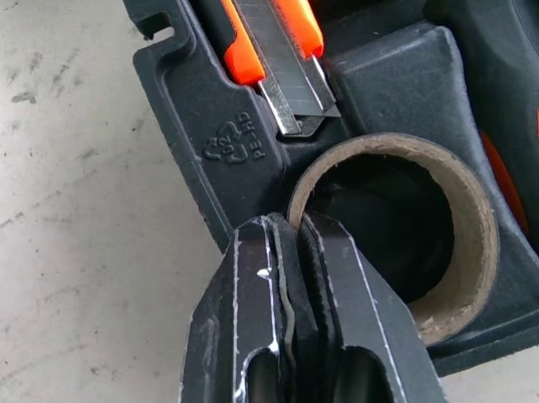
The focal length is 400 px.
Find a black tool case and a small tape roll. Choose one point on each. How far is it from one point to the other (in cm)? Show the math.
Black tool case: at (392, 65), depth ≈ 10.9 cm
Small tape roll: at (455, 301), depth ≈ 9.4 cm
Offset across the image ≈ 6.2 cm
Depth offset = 10.9 - 9.4 = 1.5 cm
Straight-line distance = √(offset across the image² + depth offset²) = √(6.2² + 1.5²) = 6.4 cm
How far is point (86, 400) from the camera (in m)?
0.12
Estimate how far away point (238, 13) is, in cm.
11.1
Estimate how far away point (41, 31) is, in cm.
13.7
